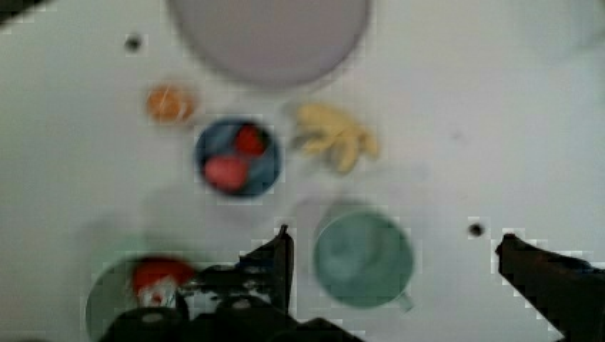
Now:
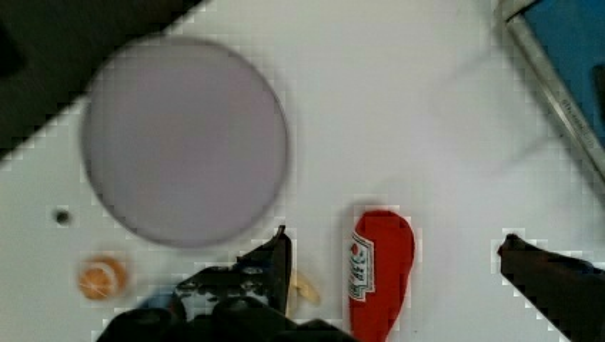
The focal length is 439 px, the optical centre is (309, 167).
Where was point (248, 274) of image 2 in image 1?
on the gripper
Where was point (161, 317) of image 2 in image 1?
on the gripper
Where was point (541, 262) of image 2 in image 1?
on the gripper
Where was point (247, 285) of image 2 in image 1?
on the gripper
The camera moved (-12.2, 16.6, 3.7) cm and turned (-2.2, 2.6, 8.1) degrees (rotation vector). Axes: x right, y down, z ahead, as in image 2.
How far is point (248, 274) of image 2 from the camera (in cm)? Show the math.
Same point in image 1: it moves with the camera, so can't triangulate
Depth by eye ≈ 12.2 cm
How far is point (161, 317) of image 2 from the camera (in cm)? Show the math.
Same point in image 1: it moves with the camera, so can't triangulate
Depth by eye ≈ 9.6 cm
